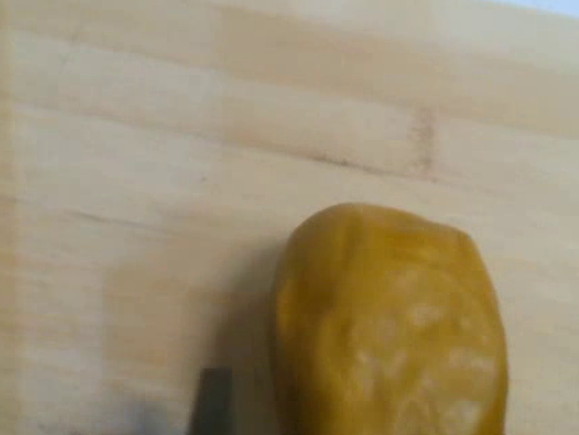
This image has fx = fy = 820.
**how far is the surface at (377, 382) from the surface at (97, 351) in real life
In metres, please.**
0.079 m.

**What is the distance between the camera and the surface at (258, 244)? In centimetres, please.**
22.2 cm.

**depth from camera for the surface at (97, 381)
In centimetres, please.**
20.1 cm.

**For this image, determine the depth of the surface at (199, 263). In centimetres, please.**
21.7 cm.

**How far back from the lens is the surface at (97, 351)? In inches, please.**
8.0 in.

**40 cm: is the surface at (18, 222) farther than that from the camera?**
No.

